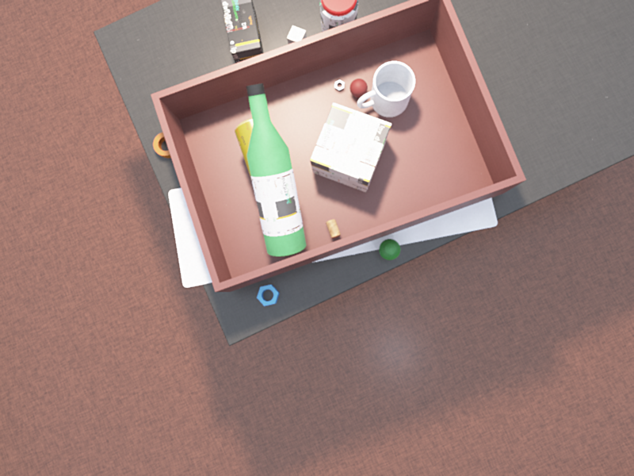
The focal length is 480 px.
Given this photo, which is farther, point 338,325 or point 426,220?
point 338,325

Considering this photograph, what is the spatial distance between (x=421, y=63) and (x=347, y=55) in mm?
159

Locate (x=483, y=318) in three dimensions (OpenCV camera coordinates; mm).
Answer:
(560, 270, 1601)

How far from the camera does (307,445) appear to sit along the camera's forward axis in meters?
1.581

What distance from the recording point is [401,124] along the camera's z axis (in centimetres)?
100.7

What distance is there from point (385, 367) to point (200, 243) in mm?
945

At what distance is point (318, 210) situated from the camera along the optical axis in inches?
39.14

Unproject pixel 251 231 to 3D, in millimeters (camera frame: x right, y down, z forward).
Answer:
(-137, -14, 996)

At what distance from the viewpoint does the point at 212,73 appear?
915mm

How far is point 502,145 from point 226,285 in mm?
569

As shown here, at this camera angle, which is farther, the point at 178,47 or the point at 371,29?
the point at 178,47

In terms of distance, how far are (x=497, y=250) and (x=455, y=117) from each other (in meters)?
0.760

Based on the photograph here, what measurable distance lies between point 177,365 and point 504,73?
1.328 m

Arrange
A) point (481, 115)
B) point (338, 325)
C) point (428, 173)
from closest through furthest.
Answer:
point (481, 115) < point (428, 173) < point (338, 325)

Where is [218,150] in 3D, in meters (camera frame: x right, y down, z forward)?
(-0.211, -0.187, 1.019)

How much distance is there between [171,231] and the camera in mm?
1685

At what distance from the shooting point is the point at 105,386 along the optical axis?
64.33 inches

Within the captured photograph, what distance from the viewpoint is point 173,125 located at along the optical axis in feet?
3.123

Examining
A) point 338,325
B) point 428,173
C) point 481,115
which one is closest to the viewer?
point 481,115

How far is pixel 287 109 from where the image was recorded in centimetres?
102.2

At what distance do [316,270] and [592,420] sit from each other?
46.52 inches

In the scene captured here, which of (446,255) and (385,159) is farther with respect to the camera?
(446,255)

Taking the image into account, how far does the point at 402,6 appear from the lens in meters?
0.912
